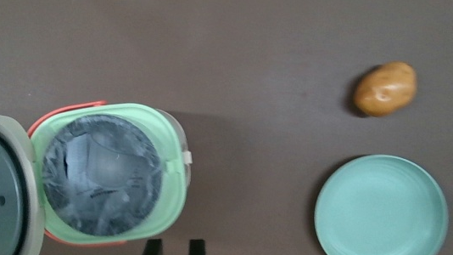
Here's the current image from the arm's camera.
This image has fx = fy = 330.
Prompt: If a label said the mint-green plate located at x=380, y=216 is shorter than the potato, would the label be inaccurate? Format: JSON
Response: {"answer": "yes"}

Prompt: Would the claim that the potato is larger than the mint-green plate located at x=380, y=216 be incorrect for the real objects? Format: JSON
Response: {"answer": "yes"}

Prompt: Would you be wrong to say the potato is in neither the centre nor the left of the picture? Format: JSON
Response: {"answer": "no"}

